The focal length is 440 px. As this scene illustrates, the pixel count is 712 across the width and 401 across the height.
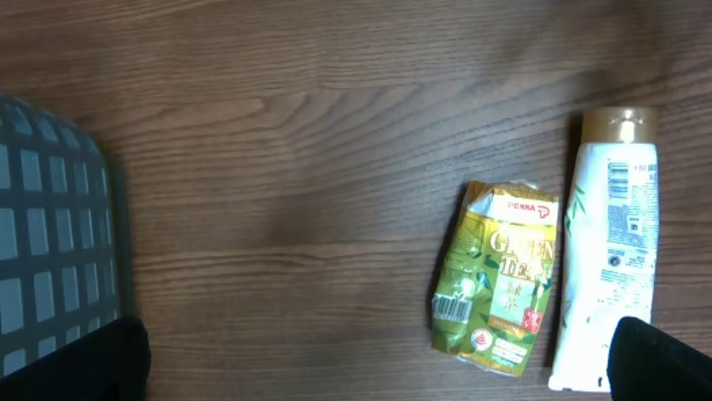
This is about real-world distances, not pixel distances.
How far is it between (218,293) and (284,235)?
0.073m

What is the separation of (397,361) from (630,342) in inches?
11.38

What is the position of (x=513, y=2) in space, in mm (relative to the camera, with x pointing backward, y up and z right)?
(-349, 163, 129)

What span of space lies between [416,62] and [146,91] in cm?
22.9

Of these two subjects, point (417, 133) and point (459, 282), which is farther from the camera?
point (417, 133)

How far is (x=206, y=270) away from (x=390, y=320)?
0.512ft

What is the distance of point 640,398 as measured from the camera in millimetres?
78

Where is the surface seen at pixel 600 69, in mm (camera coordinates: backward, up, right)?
(-341, 105, 197)

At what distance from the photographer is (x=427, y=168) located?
35.3 centimetres

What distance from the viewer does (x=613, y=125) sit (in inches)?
11.61

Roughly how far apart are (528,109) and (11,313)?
1.176ft

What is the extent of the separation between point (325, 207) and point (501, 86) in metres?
0.173

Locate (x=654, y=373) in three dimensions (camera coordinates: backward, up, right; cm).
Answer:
(-7.4, -3.0, 5.1)

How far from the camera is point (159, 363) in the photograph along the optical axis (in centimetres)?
37.0

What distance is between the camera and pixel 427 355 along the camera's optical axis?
0.350 m

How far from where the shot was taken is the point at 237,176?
1.204 feet

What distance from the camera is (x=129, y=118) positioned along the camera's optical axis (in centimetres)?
37.7

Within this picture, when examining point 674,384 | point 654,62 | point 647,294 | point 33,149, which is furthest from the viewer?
point 654,62

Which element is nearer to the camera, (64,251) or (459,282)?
(64,251)

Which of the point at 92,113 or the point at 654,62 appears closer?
the point at 654,62

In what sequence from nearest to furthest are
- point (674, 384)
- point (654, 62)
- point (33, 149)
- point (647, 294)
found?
point (674, 384)
point (33, 149)
point (647, 294)
point (654, 62)

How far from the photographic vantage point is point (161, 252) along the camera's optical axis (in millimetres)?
372

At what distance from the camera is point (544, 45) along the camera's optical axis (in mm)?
346
